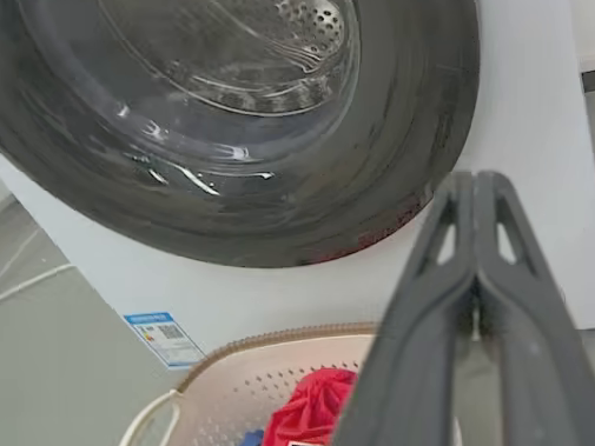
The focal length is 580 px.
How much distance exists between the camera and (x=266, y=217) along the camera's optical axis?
588 millimetres

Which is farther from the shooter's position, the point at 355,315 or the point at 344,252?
the point at 355,315

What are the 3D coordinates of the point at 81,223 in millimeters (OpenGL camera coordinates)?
(-229, 4, -730)

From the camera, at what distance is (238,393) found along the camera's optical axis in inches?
28.07

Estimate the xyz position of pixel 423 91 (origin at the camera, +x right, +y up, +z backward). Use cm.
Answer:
(9.2, 10.0, -43.1)

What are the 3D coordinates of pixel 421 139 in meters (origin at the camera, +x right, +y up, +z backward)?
(0.096, 0.067, -0.459)

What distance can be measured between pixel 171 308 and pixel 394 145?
1.400 feet

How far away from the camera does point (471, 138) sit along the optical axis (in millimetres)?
498

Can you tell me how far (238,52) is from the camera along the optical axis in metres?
0.574

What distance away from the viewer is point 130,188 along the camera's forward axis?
2.068 feet

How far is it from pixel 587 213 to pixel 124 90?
473 mm

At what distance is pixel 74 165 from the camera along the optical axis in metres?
0.628

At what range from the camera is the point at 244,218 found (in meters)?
0.602

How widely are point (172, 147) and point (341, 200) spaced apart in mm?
196

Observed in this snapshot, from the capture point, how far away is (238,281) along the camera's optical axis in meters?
0.726

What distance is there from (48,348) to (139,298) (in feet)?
1.390

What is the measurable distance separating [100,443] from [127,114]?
49.3cm

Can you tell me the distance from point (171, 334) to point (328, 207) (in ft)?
1.251

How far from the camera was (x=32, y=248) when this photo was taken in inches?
58.80
